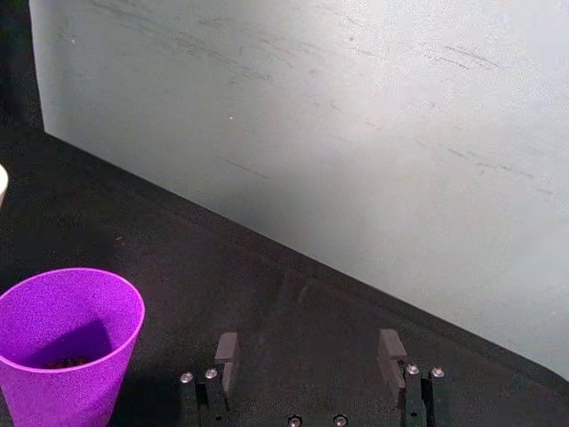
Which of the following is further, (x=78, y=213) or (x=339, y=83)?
(x=339, y=83)

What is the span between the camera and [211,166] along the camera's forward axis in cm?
78.2

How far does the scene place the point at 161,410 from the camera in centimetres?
25.2

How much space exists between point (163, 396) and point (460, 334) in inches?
12.36

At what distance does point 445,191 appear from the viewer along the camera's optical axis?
25.32 inches

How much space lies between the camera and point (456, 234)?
665 millimetres

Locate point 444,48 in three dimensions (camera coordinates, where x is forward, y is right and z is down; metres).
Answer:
(0.561, 0.260, -0.268)

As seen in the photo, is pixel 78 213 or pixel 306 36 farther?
pixel 306 36

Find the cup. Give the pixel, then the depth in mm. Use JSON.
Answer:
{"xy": [67, 342], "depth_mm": 210}

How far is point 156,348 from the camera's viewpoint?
0.286 meters

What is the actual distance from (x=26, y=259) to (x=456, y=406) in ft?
1.356

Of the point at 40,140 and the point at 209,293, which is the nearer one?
the point at 209,293

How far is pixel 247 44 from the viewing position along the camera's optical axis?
2.168 ft

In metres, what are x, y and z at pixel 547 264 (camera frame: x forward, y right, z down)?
(0.632, 0.480, 0.092)

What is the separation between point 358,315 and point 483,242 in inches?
16.14

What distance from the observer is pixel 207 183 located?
0.801 m

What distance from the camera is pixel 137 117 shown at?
796mm

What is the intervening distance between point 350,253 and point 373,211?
4.40 inches
